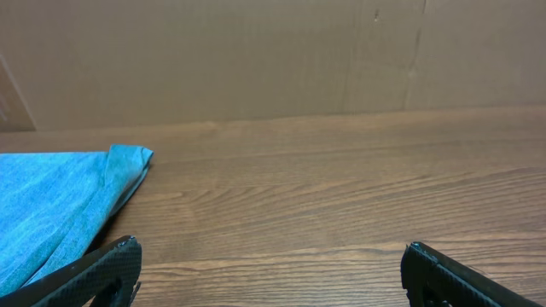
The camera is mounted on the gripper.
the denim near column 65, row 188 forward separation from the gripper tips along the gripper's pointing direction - 22.5 centimeters
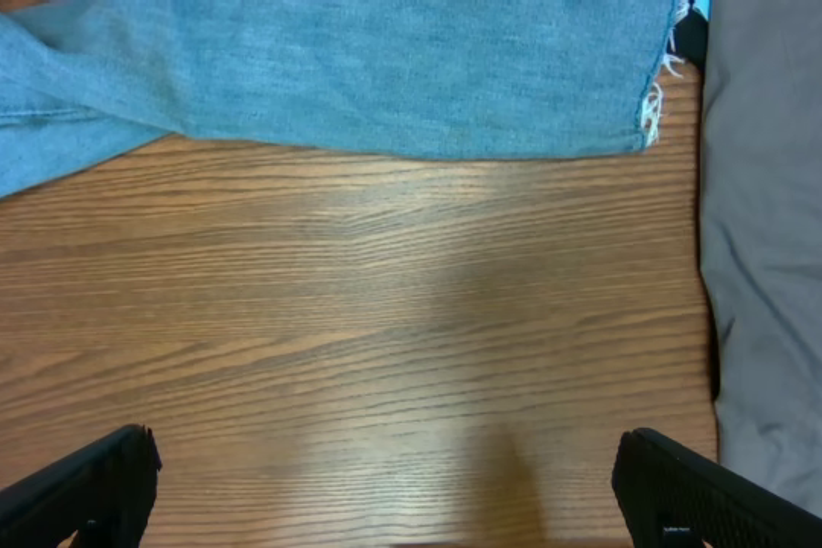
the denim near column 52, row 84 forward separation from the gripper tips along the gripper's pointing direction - 30.9 centimeters
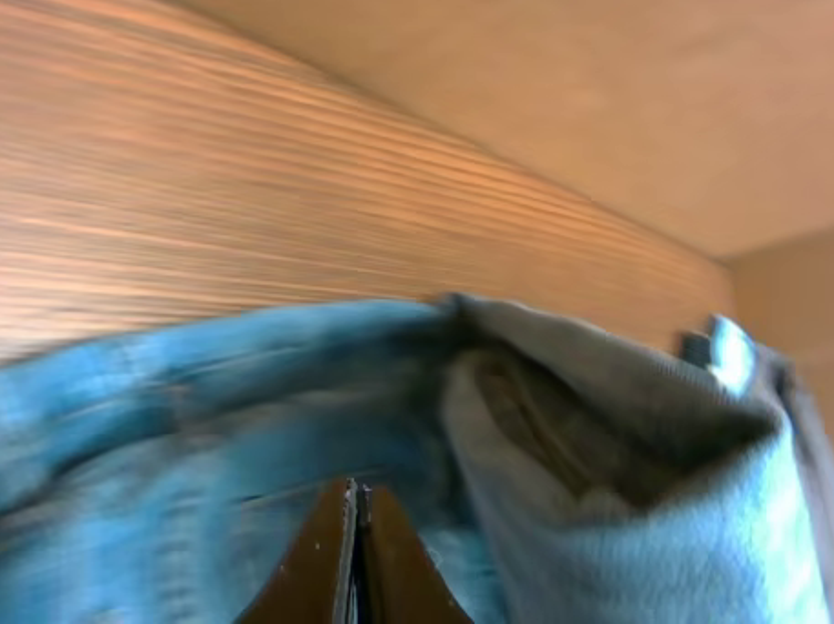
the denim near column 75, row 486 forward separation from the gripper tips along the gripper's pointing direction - 7.9 centimeters
